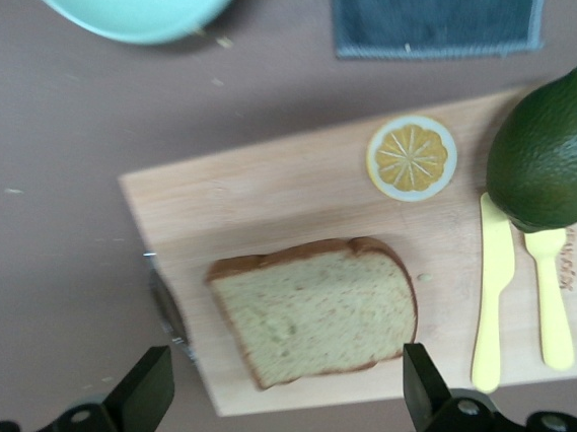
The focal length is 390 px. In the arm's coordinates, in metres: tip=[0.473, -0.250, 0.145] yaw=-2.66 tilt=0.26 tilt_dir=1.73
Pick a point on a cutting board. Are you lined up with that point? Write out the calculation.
Cutting board: at (273, 196)
Going straight down, the gripper lands at: (312, 225)
Offset right in the picture ≈ -0.028 m
Offset up in the picture ≈ 0.022 m
Picture right, in the arm's axes = (cos(yaw), sin(yaw)) = (cos(-2.66), sin(-2.66)) = (-0.886, -0.463)
Picture up, in the arm's axes = (-sin(yaw), cos(yaw)) = (0.463, -0.886)
Move = offset right × picture right + offset up × picture up = -0.028 × (-0.886, -0.463) + 0.022 × (0.463, -0.886) = (0.035, -0.007) m
Target = tip + move = (0.473, -0.250) + (0.035, -0.007) = (0.508, -0.257) m
Length of the move = √(0.035² + (-0.007)²) = 0.036 m
Lined up (within 0.02 m)? 0.036 ≥ 0.02, so no
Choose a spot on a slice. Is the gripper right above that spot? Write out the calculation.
Slice: at (319, 307)
Going straight down, the gripper lands at: (312, 225)
Offset right in the picture ≈ 0.005 m
Offset up in the picture ≈ -0.059 m
Picture right, in the arm's axes = (cos(yaw), sin(yaw)) = (cos(-2.66), sin(-2.66)) = (-0.886, -0.463)
Picture up, in the arm's axes = (-sin(yaw), cos(yaw)) = (0.463, -0.886)
Move = offset right × picture right + offset up × picture up = 0.005 × (-0.886, -0.463) + (-0.059) × (0.463, -0.886) = (-0.032, 0.050) m
Target = tip + move = (0.473, -0.250) + (-0.032, 0.050) = (0.441, -0.200) m
Length of the move = √((-0.032)² + 0.050²) = 0.059 m
Lined up (within 0.02 m)? 0.059 ≥ 0.02, so no
